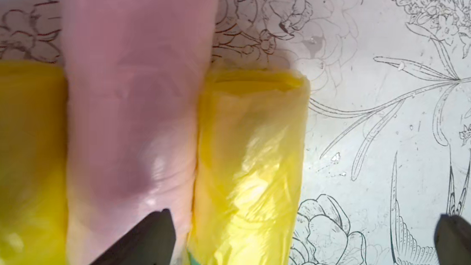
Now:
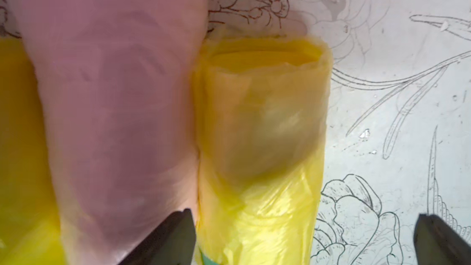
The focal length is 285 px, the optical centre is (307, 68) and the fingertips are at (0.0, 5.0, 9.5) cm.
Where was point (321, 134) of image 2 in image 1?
[300, 152]
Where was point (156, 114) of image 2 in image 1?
[168, 129]
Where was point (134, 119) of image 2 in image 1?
[151, 132]
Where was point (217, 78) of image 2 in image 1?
[220, 100]
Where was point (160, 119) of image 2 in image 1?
[171, 133]
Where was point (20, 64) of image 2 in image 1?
[54, 84]
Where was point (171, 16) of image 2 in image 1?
[189, 50]
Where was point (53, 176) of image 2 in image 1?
[71, 182]
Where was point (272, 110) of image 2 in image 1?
[264, 128]
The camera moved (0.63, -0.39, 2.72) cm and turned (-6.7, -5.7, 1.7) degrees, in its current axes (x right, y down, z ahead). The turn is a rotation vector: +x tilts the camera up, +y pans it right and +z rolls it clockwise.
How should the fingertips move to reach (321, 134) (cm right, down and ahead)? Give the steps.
In image 1: (300, 152)
Lens distortion: small, but non-square pixels can throw off triangulation
Estimated depth: about 11.4 cm
Right of the camera = (x - centre x) * depth / focal length = (321 - 307) * 11.4 / 285 = 0.6 cm
Down from the camera = (y - centre y) * depth / focal length = (134 - 68) * 11.4 / 285 = 2.6 cm
Offset = (right, down, depth) - fingertips = (0.6, 2.6, 11.4) - (0.0, 5.0, 9.5) = (0.6, -2.4, 1.9) cm
Between the fingers? no
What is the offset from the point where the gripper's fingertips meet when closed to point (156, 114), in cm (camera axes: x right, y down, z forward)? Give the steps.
In image 1: (168, 129)
Lens distortion: small
Without the rotation = (168, 129) rotated by (6.7, 5.7, -1.7) degrees = (205, 96)
Parallax in x = 205 - 156 = 49 px
Pixels from centre = 205 - 307 = -102 px
Depth = (focal length * move right - pixels from centre * move ahead) / parallax = (285 * 0.63 - (-102) * 2.72) / 49 = (179.55 - (-277.44)) / 49 = 456.99 / 49 = 9.3 cm
Right of the camera = (x - centre x) * depth / focal length = (156 - 307) * 9.3 / 285 = -4.9 cm
Down from the camera = (y - centre y) * depth / focal length = (114 - 68) * 9.3 / 285 = 1.5 cm
Offset = (right, down, depth) - fingertips = (-4.9, 1.5, 9.3) - (0.0, 5.0, 9.5) = (-4.9, -3.5, -0.2) cm
Between the fingers? no
